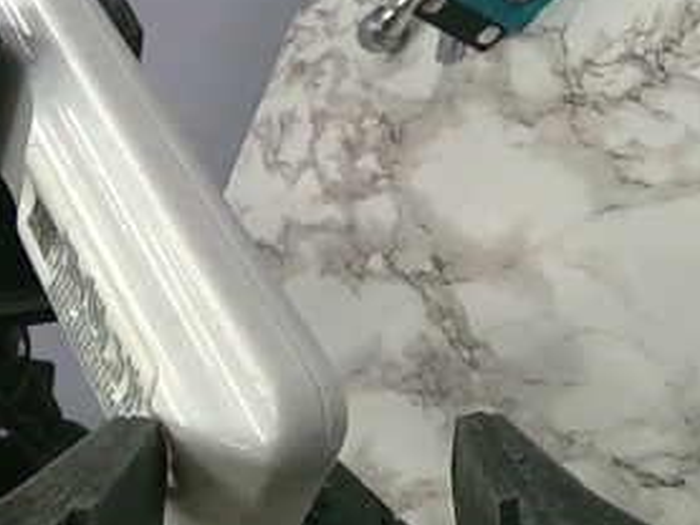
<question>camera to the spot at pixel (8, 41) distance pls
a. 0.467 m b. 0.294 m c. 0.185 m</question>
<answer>c</answer>
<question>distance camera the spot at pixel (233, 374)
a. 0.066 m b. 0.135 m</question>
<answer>b</answer>
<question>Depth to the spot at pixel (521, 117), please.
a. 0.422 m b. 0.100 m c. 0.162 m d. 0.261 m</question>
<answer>a</answer>
